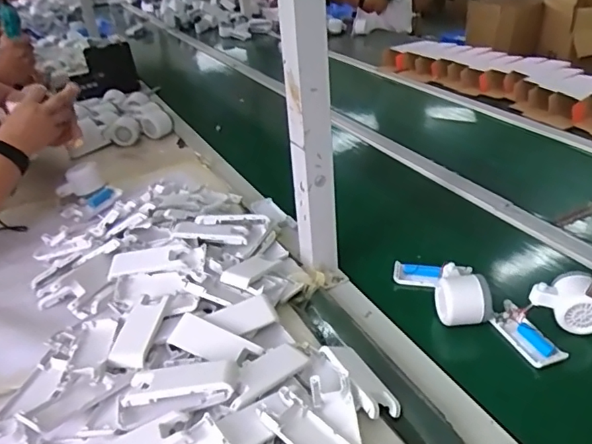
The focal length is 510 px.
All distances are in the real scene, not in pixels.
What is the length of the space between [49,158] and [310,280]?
22.98 inches

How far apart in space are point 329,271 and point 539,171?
71.88 inches

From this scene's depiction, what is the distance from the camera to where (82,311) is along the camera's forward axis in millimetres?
647

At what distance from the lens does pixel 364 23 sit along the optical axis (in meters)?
2.139

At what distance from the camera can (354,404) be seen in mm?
489

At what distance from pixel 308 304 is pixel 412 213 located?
10.42 inches

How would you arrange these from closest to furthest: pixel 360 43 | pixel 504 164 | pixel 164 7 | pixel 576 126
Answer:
pixel 576 126
pixel 360 43
pixel 504 164
pixel 164 7

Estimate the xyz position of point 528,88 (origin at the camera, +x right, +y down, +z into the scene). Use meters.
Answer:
(0.577, -0.332, 1.233)

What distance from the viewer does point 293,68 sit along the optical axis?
1.900ft

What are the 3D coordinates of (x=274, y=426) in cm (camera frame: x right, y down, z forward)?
(-1.9, 18.5, 46.5)

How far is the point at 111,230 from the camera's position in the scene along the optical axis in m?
0.732

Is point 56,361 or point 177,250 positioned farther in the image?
point 177,250

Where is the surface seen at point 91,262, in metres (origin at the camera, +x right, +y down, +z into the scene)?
(-0.271, 0.054, 0.706)

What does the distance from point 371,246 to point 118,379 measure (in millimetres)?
374

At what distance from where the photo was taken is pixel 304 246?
0.691 m

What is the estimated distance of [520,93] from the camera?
4.127 ft

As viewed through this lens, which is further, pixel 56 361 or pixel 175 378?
pixel 56 361

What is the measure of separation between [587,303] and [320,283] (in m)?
0.324

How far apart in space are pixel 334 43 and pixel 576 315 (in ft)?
6.007

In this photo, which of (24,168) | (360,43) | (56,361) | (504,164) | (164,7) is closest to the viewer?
(56,361)

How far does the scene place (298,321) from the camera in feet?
2.111

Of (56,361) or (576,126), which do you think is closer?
(56,361)

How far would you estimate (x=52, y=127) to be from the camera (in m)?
0.931
